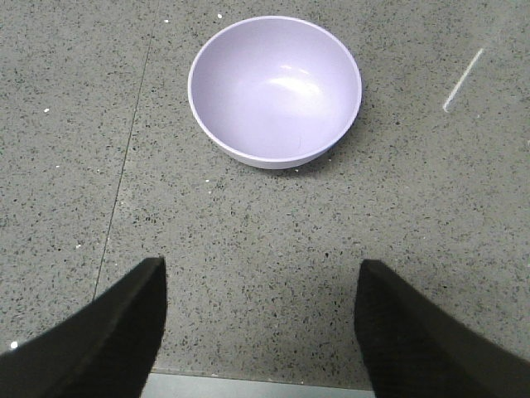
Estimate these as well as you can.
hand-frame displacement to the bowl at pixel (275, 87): Right: 0.012 metres, then up: 0.021 metres, then forward: 0.269 metres
